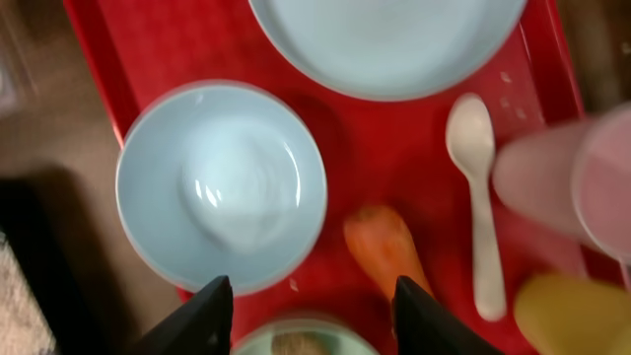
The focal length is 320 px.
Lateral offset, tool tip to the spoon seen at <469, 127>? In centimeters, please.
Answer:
10.4 right
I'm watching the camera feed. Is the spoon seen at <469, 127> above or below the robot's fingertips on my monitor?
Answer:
above
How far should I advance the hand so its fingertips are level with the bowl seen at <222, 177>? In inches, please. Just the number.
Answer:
5.1
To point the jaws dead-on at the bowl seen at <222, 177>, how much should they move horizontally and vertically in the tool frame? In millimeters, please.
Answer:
64 left, 25 down
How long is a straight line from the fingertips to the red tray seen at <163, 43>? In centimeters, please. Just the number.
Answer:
20.4
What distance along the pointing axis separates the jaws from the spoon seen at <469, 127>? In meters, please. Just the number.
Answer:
0.137
